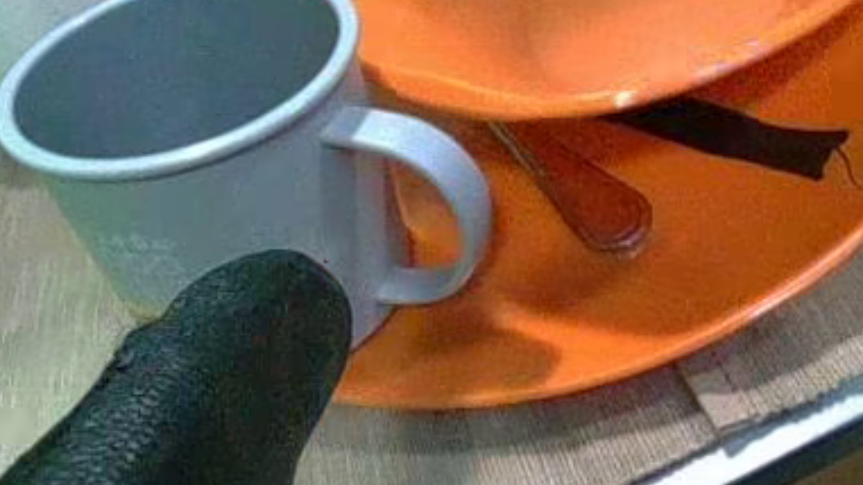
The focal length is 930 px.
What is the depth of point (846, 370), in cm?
21.1
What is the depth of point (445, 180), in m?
0.20
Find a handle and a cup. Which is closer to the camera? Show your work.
Handle: at (388, 134), depth ≈ 19.5 cm
Cup: at (211, 66), depth ≈ 24.2 cm
Depths: 19.5 < 24.2
Closer: handle
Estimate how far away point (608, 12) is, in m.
0.30
